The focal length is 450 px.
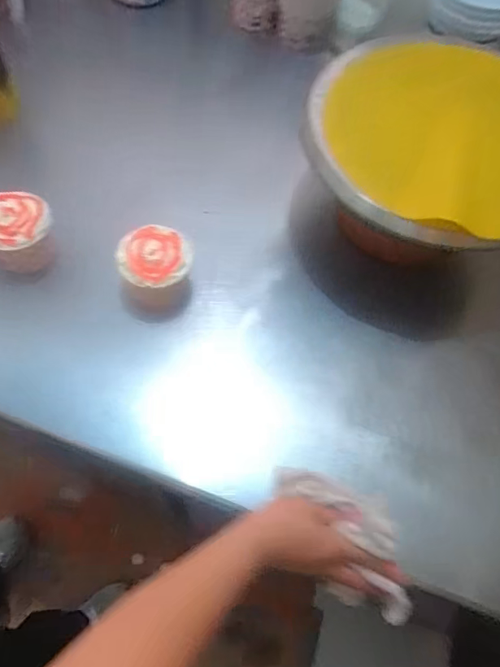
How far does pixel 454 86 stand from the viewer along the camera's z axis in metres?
0.517

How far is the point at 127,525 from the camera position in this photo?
1.148m

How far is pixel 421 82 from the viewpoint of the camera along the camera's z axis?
51.6cm

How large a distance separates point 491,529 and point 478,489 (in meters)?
0.040

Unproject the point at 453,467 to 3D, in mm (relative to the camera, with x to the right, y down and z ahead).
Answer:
(209, 140, 465)

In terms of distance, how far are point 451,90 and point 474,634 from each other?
117.4 cm

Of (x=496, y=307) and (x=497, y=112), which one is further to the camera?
(x=496, y=307)

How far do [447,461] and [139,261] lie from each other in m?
0.382

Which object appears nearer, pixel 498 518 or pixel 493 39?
pixel 498 518

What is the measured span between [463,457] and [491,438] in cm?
3.4

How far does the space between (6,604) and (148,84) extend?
1.180 m

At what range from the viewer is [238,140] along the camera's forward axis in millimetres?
769

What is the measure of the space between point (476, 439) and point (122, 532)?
978 millimetres

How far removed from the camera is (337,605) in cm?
122.5

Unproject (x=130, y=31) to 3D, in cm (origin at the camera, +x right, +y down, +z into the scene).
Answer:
(-19.4, -47.7, 77.1)

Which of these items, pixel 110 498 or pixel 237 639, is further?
pixel 110 498

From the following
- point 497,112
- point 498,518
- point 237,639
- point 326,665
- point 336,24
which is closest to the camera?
point 498,518

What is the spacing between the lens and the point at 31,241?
48.2 cm

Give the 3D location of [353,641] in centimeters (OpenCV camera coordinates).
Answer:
(28.1, 84.4, 116.7)

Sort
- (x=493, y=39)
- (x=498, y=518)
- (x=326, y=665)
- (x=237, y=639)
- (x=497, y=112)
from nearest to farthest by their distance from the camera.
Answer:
(x=498, y=518), (x=497, y=112), (x=493, y=39), (x=237, y=639), (x=326, y=665)

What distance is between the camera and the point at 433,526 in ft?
1.458

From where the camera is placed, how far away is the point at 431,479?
18.17 inches

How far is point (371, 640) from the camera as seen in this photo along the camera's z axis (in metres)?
1.152
